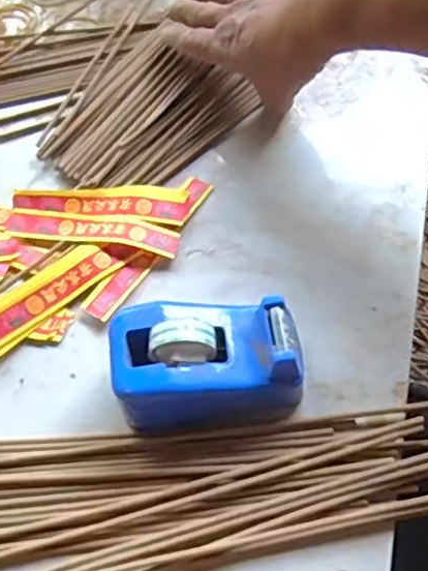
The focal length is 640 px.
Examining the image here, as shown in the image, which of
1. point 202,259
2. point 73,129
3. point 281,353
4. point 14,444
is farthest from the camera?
point 73,129

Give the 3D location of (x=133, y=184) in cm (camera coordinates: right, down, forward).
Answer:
(-5.3, -6.7, 42.3)

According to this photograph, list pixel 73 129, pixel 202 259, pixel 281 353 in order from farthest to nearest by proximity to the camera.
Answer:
pixel 73 129, pixel 202 259, pixel 281 353

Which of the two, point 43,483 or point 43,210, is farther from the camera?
point 43,210

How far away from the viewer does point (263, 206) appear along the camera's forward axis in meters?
0.43

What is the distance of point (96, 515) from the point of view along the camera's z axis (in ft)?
1.11

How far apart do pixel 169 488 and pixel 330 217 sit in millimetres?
198

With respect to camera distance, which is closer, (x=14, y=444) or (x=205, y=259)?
(x=14, y=444)

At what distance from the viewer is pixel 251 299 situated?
39.6 centimetres

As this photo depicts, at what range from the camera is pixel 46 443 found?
1.181 feet

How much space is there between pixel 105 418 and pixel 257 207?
0.17m

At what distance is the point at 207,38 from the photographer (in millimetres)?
428

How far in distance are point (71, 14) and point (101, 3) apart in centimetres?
2.7

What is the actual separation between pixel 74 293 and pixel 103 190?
0.239ft

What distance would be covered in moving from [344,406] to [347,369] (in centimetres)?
2.3

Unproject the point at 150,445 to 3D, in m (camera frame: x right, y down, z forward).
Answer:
(-0.035, 0.087, 0.354)

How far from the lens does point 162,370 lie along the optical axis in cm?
32.3

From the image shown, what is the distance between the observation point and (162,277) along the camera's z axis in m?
0.41

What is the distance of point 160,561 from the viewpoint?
0.32 meters

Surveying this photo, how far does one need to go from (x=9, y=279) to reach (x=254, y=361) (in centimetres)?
17.2

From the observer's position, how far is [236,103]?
0.46 m

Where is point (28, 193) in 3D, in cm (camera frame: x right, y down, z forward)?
(-12.5, -6.2, 43.1)

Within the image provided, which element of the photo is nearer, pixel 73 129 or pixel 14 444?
pixel 14 444
